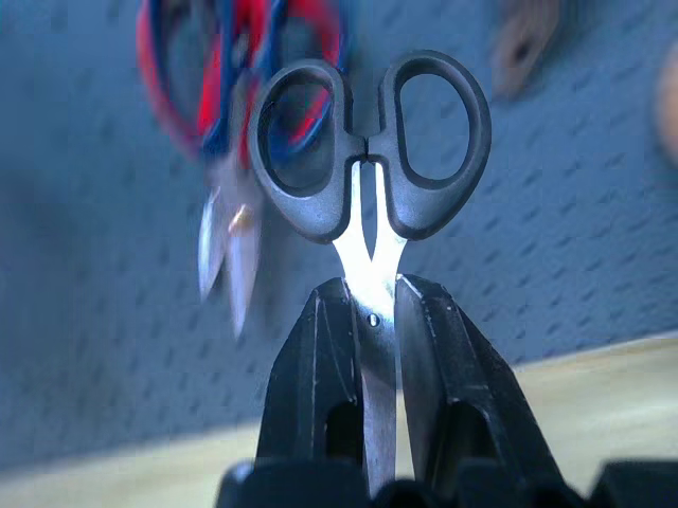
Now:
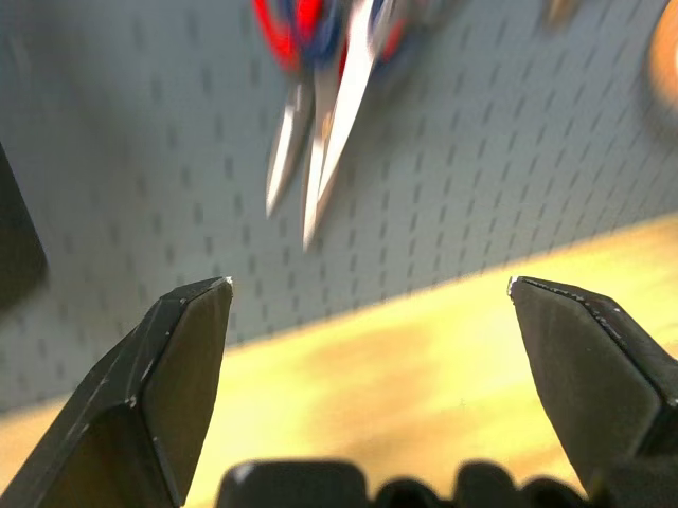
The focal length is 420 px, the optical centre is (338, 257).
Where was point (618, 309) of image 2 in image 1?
on the gripper
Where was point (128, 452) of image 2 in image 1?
on the gripper
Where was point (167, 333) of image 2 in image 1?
on the gripper
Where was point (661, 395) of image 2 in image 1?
on the gripper
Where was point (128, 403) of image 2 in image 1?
on the gripper
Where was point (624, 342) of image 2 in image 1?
on the gripper
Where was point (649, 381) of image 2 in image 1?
on the gripper
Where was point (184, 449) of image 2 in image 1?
on the gripper
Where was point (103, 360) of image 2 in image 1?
on the gripper
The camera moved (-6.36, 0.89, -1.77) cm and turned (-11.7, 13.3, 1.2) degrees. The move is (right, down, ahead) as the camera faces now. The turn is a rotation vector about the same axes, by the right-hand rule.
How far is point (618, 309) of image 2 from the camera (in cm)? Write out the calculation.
Same point in image 1: it moves with the camera, so can't triangulate
Depth ~ 7.8 cm
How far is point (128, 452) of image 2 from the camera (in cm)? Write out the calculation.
Same point in image 1: it moves with the camera, so can't triangulate
Depth ~ 6.2 cm
